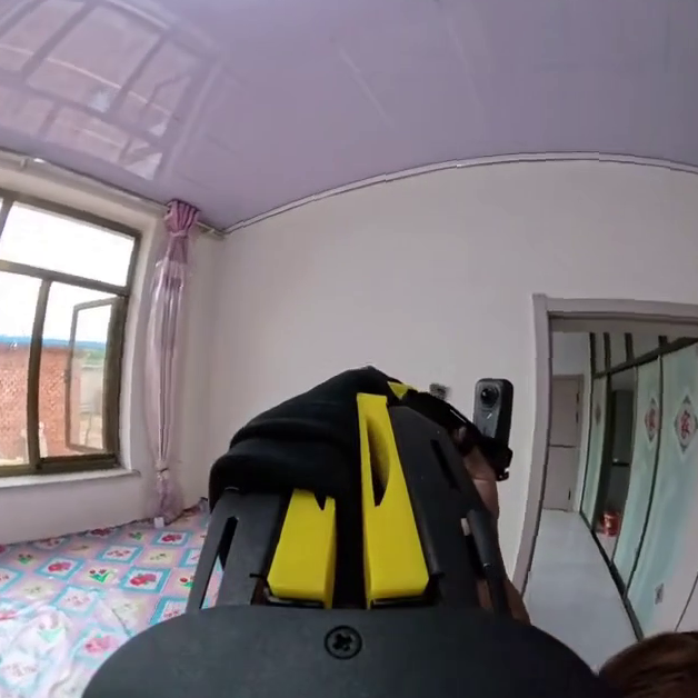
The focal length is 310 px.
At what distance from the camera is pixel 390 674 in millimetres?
32

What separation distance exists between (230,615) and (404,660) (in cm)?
3.3

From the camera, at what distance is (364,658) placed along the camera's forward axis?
1.38 inches

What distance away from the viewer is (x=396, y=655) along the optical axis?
0.035 metres

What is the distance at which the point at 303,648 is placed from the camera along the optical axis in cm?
3.7

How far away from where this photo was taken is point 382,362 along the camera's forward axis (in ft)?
6.090

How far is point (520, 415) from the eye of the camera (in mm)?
1471

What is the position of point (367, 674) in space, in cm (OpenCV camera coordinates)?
(0.3, 5.2, 3.2)

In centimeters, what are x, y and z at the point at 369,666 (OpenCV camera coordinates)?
(0.3, 5.1, 3.4)

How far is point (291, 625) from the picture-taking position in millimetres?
40

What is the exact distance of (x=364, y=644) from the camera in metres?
0.037

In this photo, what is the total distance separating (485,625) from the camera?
0.039 m

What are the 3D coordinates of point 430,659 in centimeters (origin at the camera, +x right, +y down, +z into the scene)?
(1.4, 5.1, 3.4)
